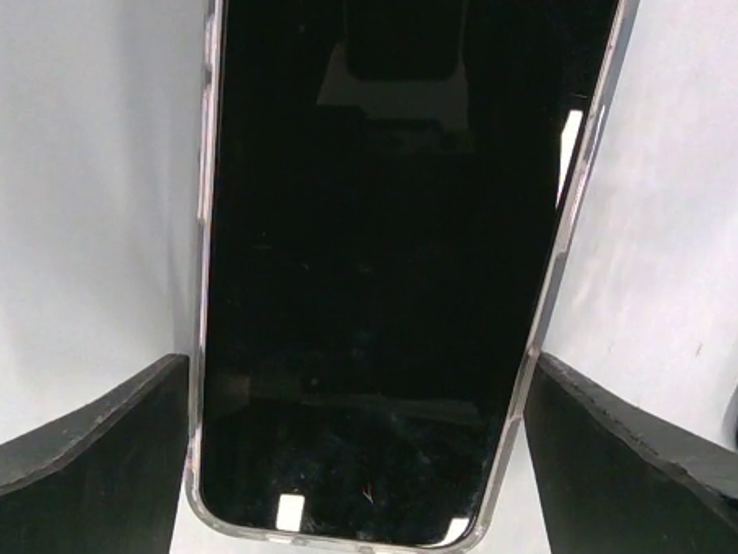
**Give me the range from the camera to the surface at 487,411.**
That's 152 mm.

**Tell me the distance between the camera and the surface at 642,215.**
Somewhere near 146 mm.

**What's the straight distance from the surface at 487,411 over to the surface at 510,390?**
7 mm or so.

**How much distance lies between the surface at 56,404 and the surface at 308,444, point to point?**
Around 67 mm, point to point.

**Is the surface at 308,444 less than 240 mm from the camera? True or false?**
True

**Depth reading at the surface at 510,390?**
I'd say 150 mm.

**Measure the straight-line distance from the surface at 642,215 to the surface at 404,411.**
Looks like 70 mm.

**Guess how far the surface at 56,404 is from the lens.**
164 mm or so.

